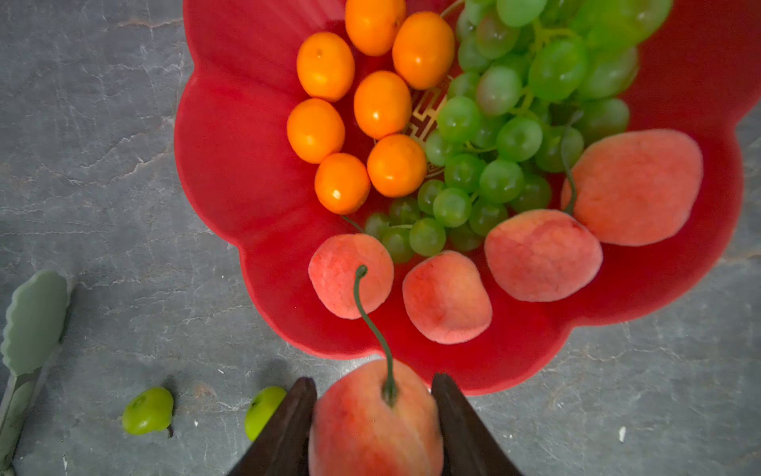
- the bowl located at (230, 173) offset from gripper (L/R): 77 mm left
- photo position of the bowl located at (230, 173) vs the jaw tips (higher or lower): higher
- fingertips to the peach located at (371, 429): 23 mm
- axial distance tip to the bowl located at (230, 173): 87 mm
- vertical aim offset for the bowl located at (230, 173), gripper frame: 50 mm up
